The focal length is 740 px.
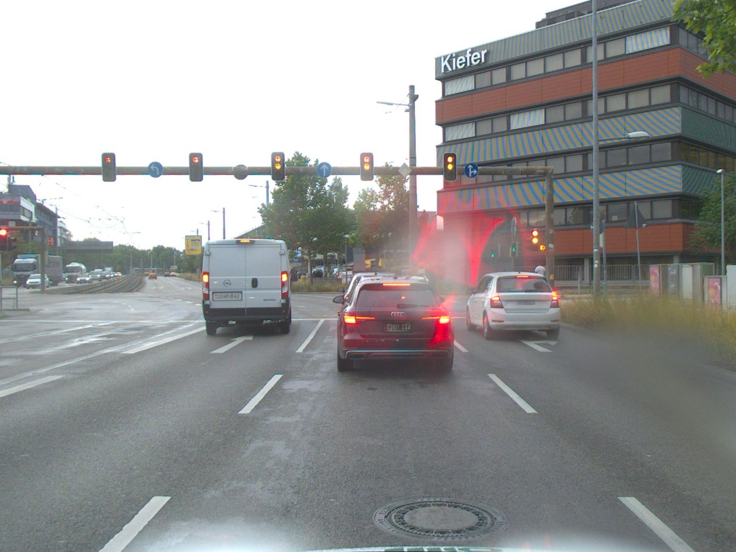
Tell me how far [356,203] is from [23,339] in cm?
3702

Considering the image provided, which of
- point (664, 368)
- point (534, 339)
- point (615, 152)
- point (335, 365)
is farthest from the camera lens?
point (615, 152)

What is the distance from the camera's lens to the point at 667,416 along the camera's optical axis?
25.2ft

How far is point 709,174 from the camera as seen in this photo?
55.2 metres

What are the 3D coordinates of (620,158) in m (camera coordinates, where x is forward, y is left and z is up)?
(62.52, -21.57, 9.64)

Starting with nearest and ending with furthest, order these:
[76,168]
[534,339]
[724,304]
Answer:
[534,339]
[724,304]
[76,168]

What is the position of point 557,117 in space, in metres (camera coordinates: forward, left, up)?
(59.65, -15.37, 12.30)

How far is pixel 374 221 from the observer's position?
52.2 metres

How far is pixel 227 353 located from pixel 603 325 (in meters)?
8.92

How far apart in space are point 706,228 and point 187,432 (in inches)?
1915

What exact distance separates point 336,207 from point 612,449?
54994 millimetres

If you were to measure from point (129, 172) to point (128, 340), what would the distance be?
13.7m

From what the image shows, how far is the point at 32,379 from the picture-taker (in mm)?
10610

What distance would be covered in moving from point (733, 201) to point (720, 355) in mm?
41458

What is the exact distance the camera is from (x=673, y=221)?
171 feet

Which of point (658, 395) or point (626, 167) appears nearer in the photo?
point (658, 395)

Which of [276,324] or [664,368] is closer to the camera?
[664,368]

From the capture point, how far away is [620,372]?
427 inches

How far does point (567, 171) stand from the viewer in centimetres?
5881

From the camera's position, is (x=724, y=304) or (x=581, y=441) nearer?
(x=581, y=441)

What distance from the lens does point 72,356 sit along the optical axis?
524 inches

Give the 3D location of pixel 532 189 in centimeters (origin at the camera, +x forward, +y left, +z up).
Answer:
(6069, -1362, 682)

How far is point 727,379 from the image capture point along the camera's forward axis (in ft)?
33.7
